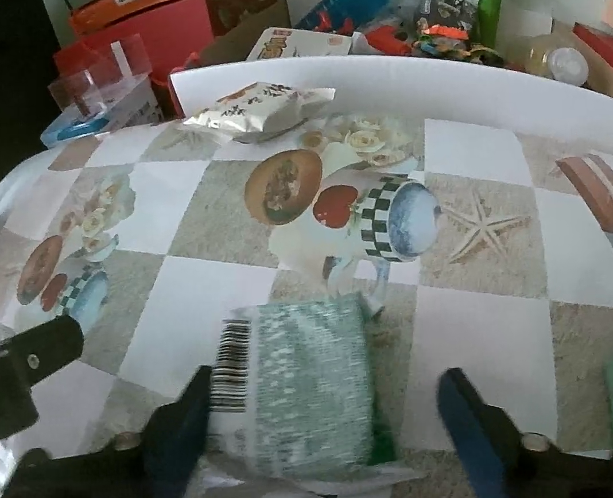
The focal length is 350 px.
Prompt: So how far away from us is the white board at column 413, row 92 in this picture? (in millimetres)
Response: It's roughly 223 millimetres from the lens.

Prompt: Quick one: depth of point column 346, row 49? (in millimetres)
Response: Somewhere near 325 millimetres.

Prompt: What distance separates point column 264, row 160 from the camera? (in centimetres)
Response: Looks like 19.7 centimetres.

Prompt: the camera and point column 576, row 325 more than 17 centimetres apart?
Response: No

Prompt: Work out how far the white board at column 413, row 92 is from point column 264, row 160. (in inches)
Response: Around 4.6 inches.

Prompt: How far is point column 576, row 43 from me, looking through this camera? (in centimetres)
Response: Roughly 28.5 centimetres.

